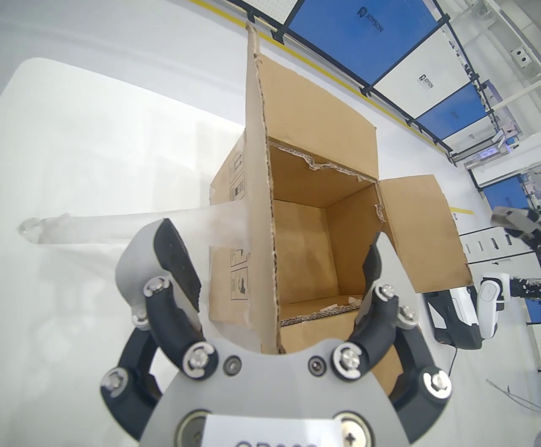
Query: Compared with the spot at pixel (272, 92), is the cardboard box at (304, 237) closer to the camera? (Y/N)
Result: N
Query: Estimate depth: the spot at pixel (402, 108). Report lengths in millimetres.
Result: 3079 millimeters
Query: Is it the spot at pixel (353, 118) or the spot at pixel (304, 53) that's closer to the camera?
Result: the spot at pixel (353, 118)
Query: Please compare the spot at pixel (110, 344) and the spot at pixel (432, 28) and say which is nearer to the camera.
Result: the spot at pixel (110, 344)
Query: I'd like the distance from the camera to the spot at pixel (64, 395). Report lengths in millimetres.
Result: 200 millimeters
